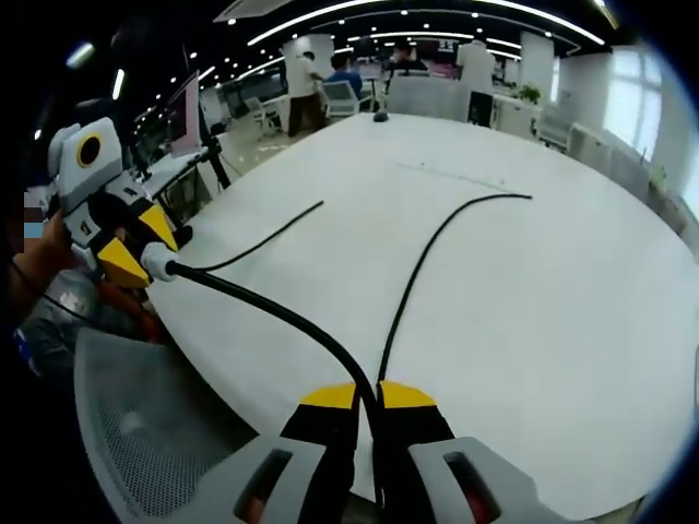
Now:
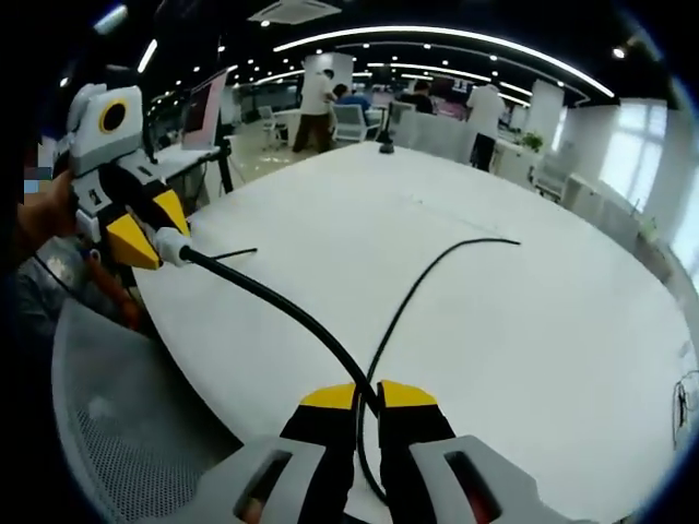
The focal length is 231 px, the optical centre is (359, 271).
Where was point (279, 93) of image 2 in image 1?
[263, 83]
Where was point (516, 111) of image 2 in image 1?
[508, 65]
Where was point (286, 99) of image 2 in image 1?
[272, 88]
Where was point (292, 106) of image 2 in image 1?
[279, 93]
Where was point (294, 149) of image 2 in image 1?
[289, 133]
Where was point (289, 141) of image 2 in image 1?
[283, 127]
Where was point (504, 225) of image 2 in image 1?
[511, 180]
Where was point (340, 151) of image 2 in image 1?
[332, 127]
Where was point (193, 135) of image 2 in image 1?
[180, 142]
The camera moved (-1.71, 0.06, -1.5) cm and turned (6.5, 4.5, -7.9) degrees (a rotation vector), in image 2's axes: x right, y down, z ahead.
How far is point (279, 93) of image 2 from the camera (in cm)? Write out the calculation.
Same point in image 1: (263, 83)
Lens distortion: too large to triangulate
Depth ≈ 413.8 cm
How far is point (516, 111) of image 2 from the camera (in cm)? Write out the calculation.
Same point in image 1: (508, 65)
Lens distortion: too large to triangulate
Depth ≈ 382.7 cm
